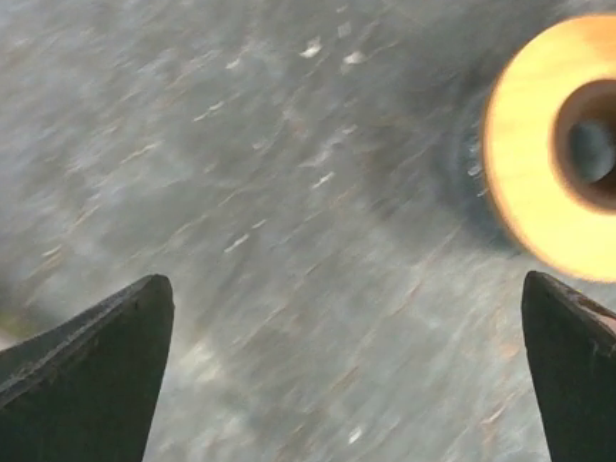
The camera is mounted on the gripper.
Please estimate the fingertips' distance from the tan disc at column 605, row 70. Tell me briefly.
Distance from the fingertips to the tan disc: 19 cm.

